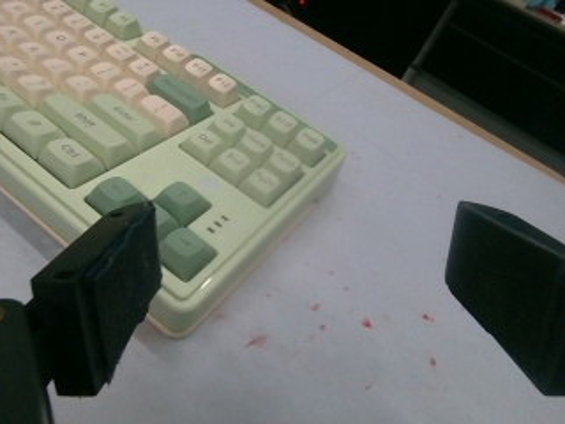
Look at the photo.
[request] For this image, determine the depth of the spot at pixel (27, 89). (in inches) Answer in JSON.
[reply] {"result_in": 7.1}
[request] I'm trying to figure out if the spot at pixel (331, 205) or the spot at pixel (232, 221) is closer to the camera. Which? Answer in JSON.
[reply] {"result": "spot at pixel (232, 221)"}
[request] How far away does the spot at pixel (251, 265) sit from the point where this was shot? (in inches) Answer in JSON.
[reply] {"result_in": 7.2}
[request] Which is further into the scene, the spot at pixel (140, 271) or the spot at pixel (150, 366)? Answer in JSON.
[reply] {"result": "spot at pixel (150, 366)"}
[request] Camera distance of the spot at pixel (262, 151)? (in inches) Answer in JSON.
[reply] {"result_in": 8.0}
